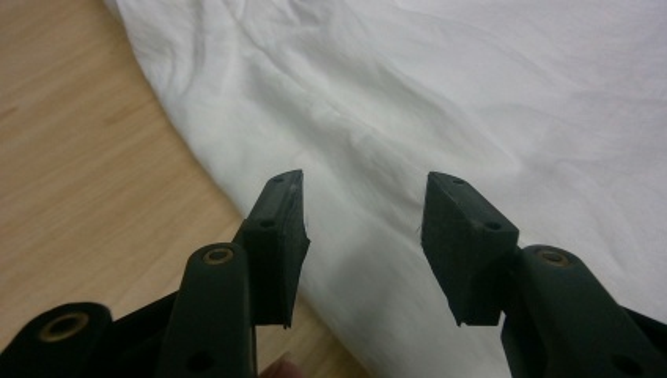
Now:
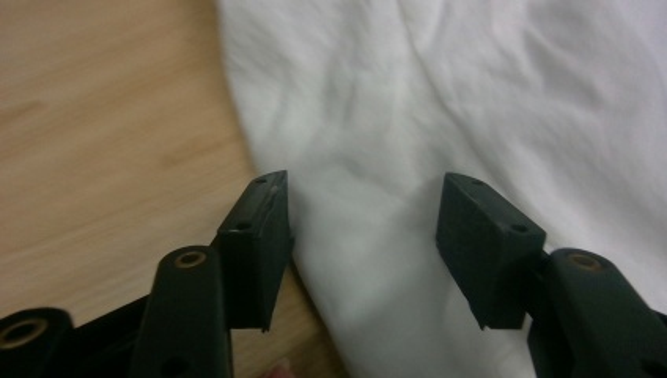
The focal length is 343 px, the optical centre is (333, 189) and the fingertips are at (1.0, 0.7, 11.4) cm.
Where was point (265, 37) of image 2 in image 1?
[154, 31]
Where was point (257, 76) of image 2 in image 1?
[155, 56]
